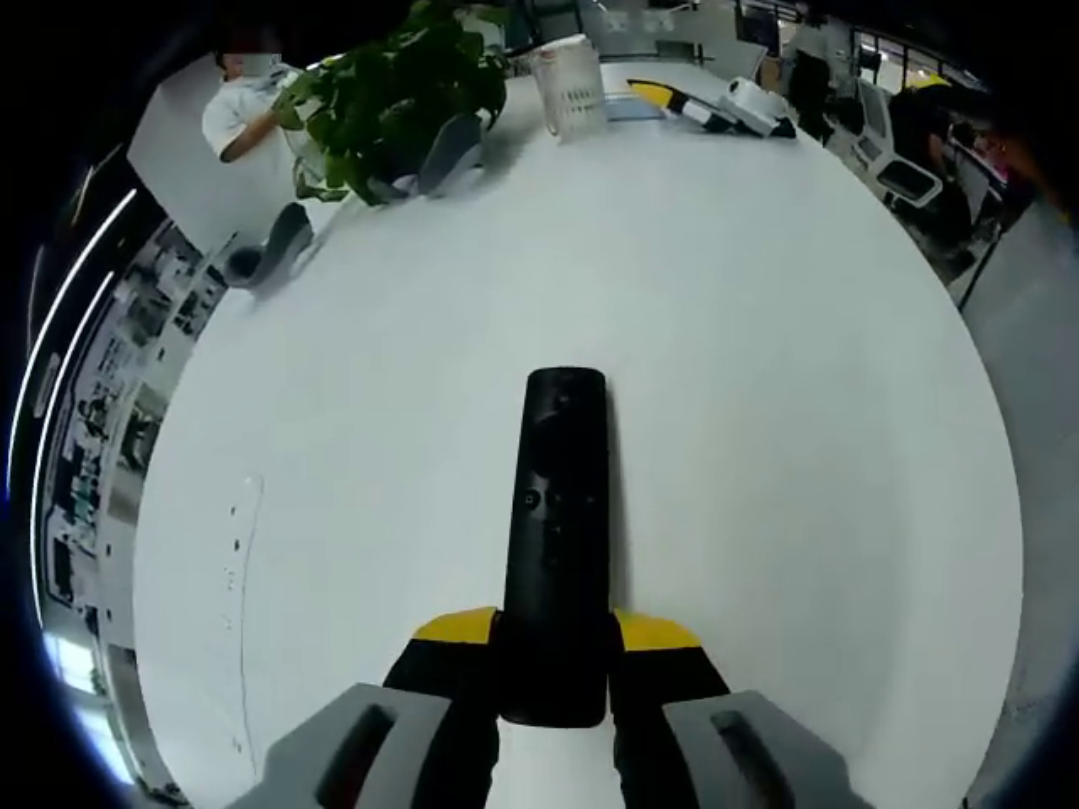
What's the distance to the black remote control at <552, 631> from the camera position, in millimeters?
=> 98
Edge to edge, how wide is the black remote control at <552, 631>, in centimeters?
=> 3
